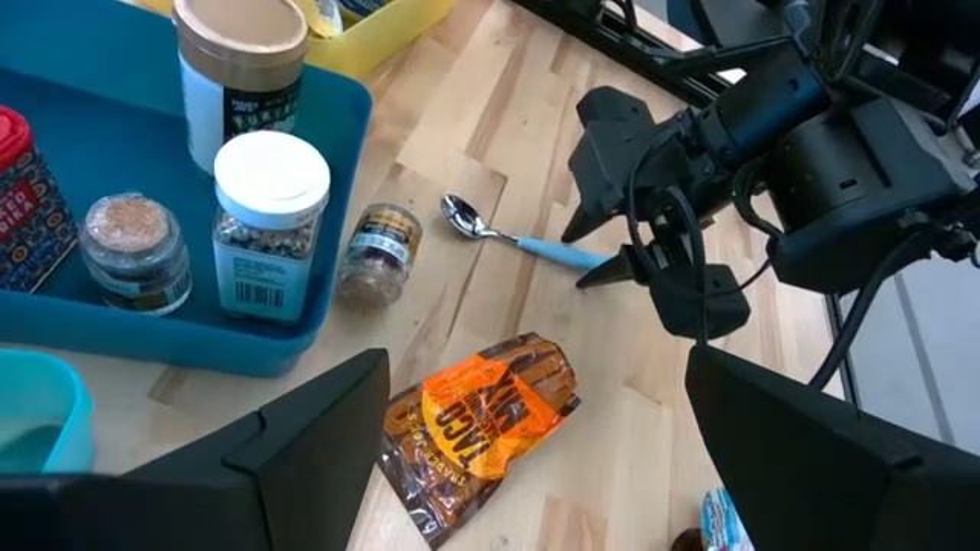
Describe the move, relative to the hand, that would put the fingertips at the taco seasoning packet. Answer in centimetres. Positive means right and up and forward.
[-1.8, -11.3, +14.5]
In which direction and by how much should the end effector translate sideways to align with the blue-handled spoon (centimetres)? Positive means right.
-3.5
How far are the fingers' ends from the small jar near (130, 242) (centimetres)?
20.2
Camera-to-blue-handled spoon range (centimetres)?
36.5
